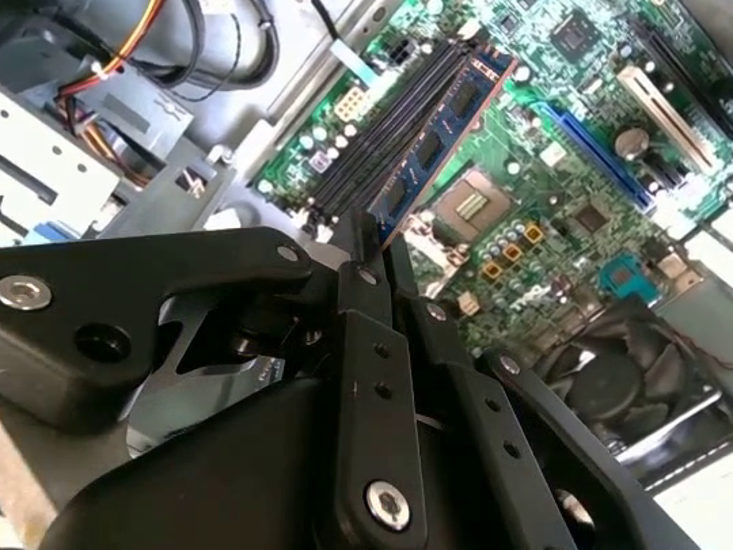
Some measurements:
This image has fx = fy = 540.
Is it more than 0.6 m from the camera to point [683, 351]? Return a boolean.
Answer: false
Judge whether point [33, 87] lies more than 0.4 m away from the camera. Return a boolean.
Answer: false
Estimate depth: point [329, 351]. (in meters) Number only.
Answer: 0.10
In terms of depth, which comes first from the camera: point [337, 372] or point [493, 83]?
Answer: point [337, 372]
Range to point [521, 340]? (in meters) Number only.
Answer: 0.41
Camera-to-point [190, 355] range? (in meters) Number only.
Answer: 0.10
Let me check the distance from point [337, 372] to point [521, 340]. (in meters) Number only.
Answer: 0.35
